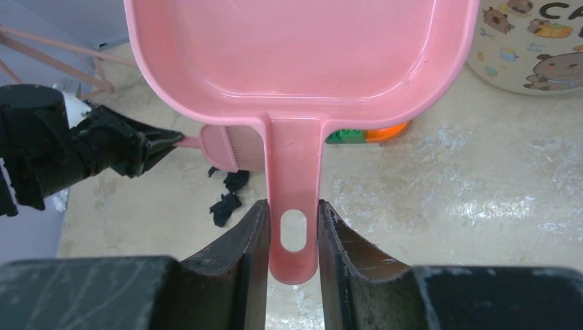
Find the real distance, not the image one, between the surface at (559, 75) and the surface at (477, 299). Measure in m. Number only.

0.40

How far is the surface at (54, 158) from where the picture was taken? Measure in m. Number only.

0.33

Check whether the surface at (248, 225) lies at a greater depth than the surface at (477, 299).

yes

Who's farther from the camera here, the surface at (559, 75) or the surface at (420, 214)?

surface at (420, 214)

